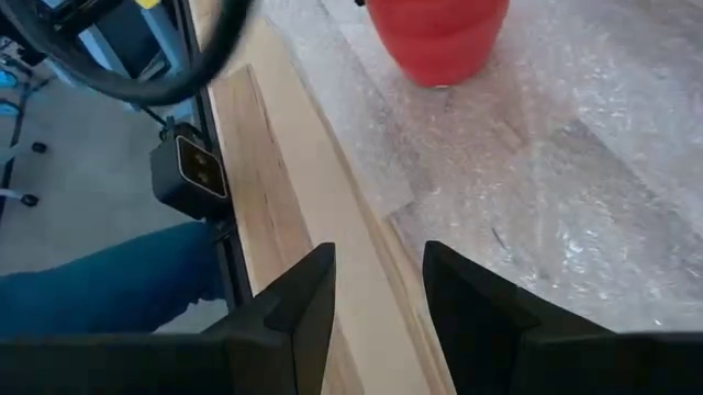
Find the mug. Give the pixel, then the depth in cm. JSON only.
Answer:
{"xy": [441, 38], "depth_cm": 20.2}

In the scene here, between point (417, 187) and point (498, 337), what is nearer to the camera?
point (498, 337)

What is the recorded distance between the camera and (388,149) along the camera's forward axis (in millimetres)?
244

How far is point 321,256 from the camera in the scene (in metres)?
0.091

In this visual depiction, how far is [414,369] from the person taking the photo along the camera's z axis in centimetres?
18.2

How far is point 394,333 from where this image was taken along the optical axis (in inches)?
7.61

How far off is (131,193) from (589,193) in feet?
6.100

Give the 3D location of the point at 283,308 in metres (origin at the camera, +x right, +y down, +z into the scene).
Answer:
(-0.012, 0.020, 0.064)

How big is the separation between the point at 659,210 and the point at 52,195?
246.9 cm

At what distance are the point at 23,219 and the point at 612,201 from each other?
2563 millimetres

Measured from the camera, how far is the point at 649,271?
162 mm

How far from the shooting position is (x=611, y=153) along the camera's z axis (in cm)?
18.9

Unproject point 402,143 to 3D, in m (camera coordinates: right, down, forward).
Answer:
(0.033, -0.038, 0.242)

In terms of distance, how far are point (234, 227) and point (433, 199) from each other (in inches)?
5.76

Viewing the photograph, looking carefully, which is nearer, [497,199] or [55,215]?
[497,199]

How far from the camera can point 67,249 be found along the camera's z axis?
5.378ft

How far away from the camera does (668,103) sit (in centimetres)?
18.8

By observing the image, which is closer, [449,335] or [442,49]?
[449,335]
